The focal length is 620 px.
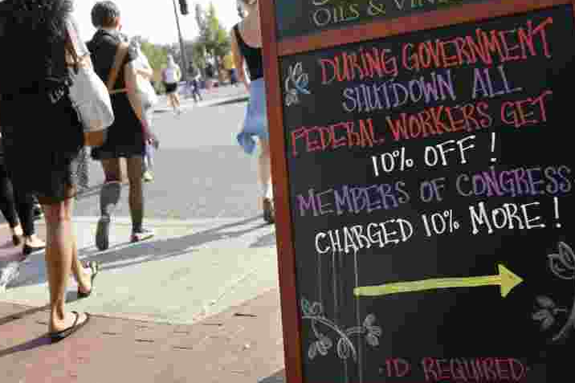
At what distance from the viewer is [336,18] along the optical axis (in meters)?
2.07

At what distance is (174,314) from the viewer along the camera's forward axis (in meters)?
3.40

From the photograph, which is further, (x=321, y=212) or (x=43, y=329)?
(x=43, y=329)

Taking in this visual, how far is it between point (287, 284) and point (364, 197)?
1.25 feet

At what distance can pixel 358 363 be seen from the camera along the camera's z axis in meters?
2.04

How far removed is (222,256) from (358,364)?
7.77 ft

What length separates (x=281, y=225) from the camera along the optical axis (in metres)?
2.10

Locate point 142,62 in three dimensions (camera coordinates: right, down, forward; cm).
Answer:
(-138, -123, 585)

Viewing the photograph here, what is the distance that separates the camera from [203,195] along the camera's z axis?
6.71 meters

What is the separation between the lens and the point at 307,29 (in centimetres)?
210

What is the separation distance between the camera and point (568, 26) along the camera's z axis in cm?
188

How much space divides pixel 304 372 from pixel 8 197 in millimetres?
3695

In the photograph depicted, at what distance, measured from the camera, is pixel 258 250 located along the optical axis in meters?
4.31

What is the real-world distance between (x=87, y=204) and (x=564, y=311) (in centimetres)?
601

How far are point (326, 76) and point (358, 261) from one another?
0.62 meters

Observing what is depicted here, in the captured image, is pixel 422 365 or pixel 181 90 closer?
pixel 422 365

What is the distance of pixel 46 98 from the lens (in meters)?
3.05

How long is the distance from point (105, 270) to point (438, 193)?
2.97m

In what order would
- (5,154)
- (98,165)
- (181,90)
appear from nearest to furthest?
(5,154) → (98,165) → (181,90)

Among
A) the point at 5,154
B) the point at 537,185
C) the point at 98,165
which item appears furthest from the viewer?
the point at 98,165

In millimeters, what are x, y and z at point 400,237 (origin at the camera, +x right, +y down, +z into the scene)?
(362, 147, 2046)

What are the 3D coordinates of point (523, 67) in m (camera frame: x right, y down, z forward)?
(0.71, -0.38, 1.94)

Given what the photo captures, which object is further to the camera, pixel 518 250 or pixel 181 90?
pixel 181 90
